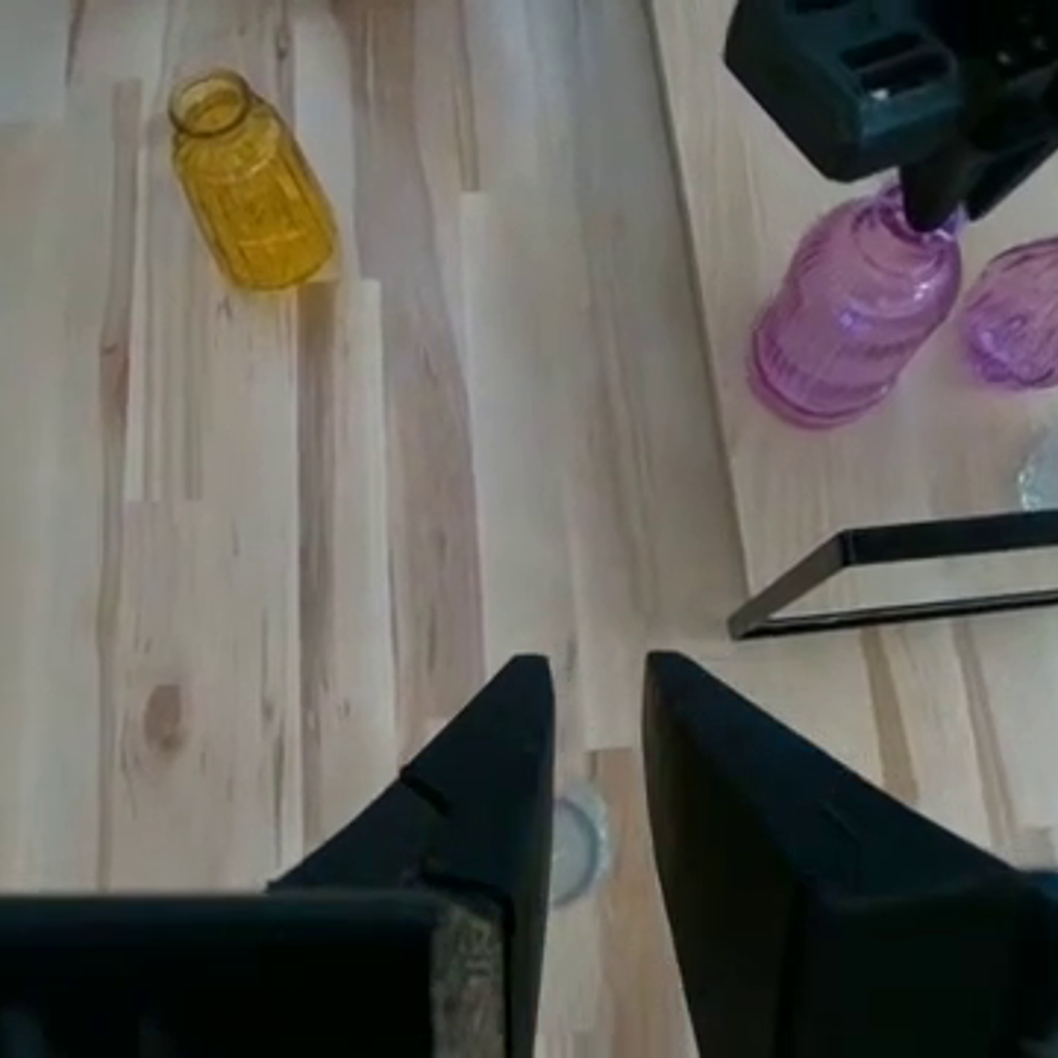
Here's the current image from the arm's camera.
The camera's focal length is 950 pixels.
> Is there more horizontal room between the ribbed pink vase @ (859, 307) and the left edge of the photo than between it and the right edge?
yes
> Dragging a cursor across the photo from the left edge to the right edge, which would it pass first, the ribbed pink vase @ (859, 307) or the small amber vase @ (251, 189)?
the small amber vase
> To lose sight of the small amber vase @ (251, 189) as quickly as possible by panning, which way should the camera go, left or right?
right
